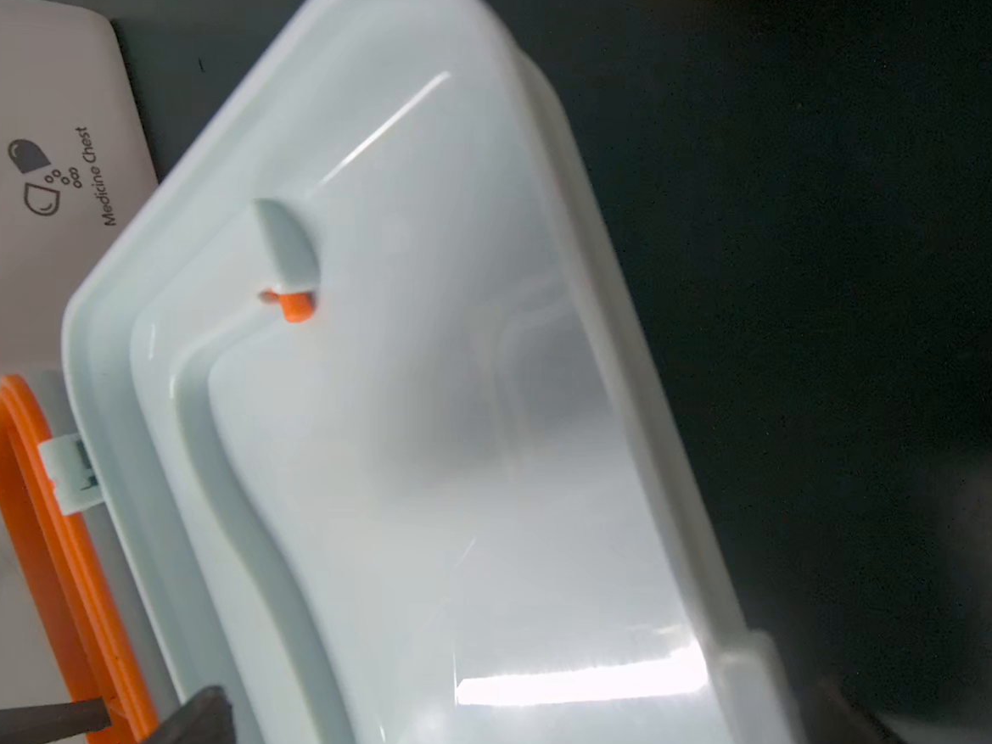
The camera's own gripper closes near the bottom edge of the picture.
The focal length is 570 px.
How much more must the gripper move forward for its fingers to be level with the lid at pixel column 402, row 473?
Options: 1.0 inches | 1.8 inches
1.8 inches

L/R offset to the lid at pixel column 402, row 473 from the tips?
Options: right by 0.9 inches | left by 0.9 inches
left by 0.9 inches

